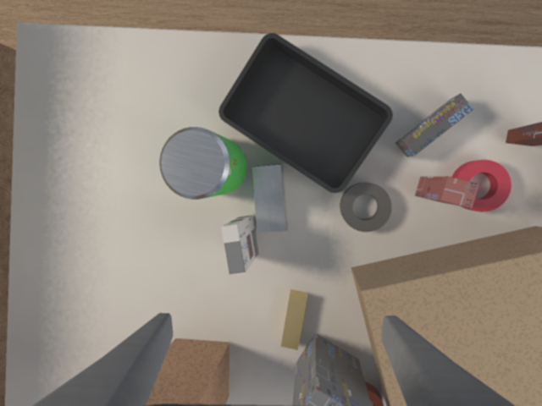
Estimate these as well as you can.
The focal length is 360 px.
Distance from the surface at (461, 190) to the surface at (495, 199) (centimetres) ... 10.1 cm
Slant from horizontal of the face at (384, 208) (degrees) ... 0°
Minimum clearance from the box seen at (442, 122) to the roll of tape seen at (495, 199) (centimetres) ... 4.8 cm
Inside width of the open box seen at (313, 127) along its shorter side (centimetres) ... 10.6 cm
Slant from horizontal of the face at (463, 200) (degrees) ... 1°
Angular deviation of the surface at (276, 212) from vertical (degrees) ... 90°
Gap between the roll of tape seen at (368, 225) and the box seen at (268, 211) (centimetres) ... 6.8 cm
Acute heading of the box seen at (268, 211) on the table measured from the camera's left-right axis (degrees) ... 85°
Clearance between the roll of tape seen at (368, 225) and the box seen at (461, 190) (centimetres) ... 3.2 cm
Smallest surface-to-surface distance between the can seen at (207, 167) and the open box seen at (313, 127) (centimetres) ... 1.4 cm
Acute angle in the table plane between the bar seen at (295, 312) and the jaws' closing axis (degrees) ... 81°
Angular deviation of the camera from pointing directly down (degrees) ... 8°
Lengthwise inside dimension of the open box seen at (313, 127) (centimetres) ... 16.4 cm
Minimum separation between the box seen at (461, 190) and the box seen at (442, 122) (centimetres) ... 2.8 cm
